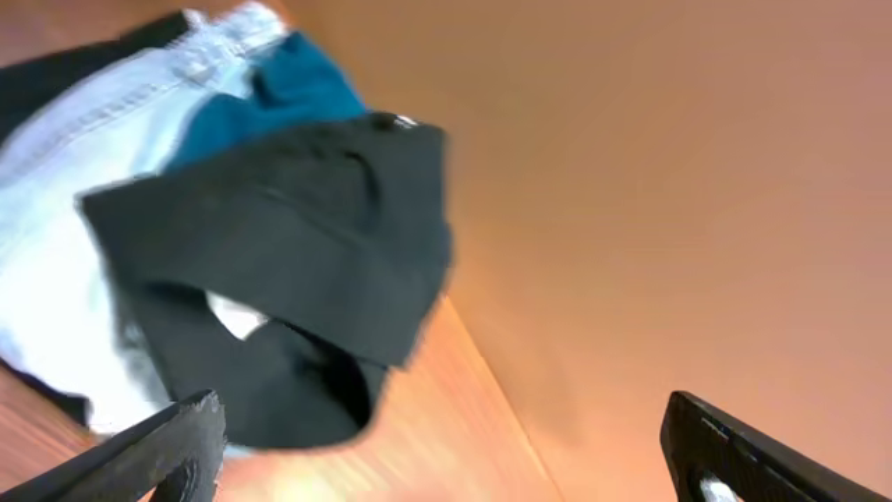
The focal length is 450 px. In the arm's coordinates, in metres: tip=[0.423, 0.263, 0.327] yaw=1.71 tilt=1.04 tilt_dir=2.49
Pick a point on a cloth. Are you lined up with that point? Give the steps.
Cloth: at (101, 138)
Going straight down, the gripper lands at: (104, 362)
Error right in the image ≈ -0.020 m
Error up in the image ≈ 0.126 m
Image right, in the arm's axes = (cos(yaw), sin(yaw)) = (cos(1.71), sin(1.71)) = (-0.139, 0.990)
Image up, in the arm's axes = (-sin(yaw), cos(yaw)) = (-0.990, -0.139)
Move = error right × image right + error up × image up = -0.020 × (-0.139, 0.990) + 0.126 × (-0.990, -0.139) = (-0.122, -0.037) m
Goal = tip + move = (0.423, 0.263) + (-0.122, -0.037) = (0.301, 0.226) m
Length of the move = √((-0.122)² + (-0.037)²) = 0.127 m
Lined up (within 0.02 m)? 0.127 ≥ 0.02, so no
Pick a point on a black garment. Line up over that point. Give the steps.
Black garment: at (42, 77)
Going straight down, the gripper lands at: (104, 362)
Error right in the image ≈ -0.042 m
Error up in the image ≈ 0.180 m
Image right, in the arm's axes = (cos(yaw), sin(yaw)) = (cos(1.71), sin(1.71)) = (-0.139, 0.990)
Image up, in the arm's axes = (-sin(yaw), cos(yaw)) = (-0.990, -0.139)
Move = error right × image right + error up × image up = -0.042 × (-0.139, 0.990) + 0.180 × (-0.990, -0.139) = (-0.172, -0.067) m
Goal = tip + move = (0.423, 0.263) + (-0.172, -0.067) = (0.251, 0.196) m
Length of the move = √((-0.172)² + (-0.067)²) = 0.185 m
Lined up to begin with (within 0.02 m)? 0.185 ≥ 0.02, so no
